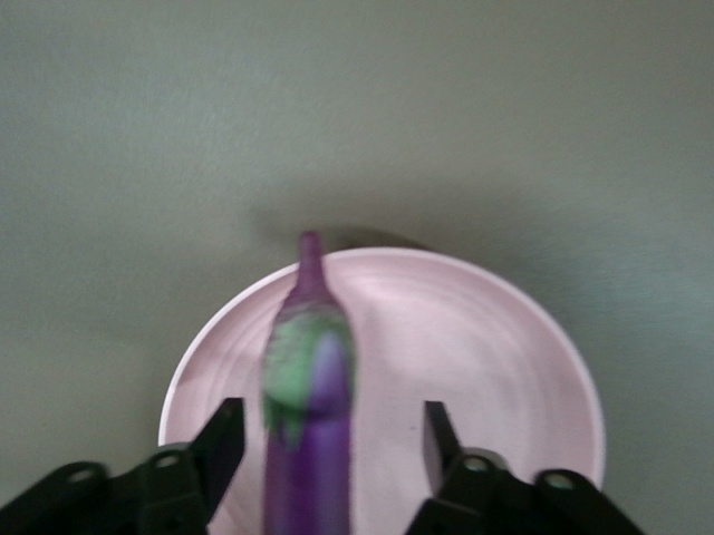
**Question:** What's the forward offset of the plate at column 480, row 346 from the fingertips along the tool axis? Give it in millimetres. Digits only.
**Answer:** 40

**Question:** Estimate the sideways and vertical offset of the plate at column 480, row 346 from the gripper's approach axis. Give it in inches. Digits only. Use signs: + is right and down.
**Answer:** [+2.6, -1.0]

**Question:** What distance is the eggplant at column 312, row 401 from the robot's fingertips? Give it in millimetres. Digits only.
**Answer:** 23

